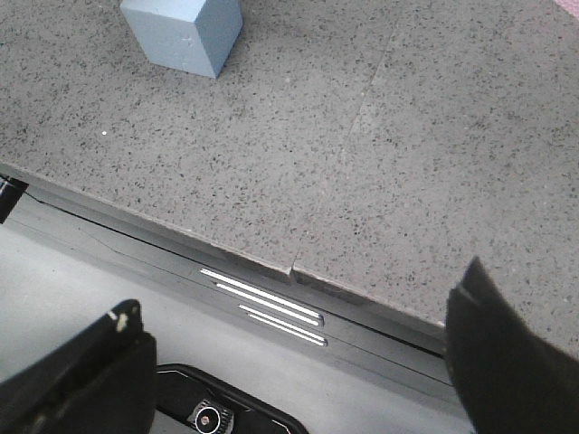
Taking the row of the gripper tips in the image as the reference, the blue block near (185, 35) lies above it.
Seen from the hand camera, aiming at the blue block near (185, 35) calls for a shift up.
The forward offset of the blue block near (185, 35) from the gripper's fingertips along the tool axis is 0.241 metres.
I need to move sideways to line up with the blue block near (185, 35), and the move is 0.076 metres to the left.
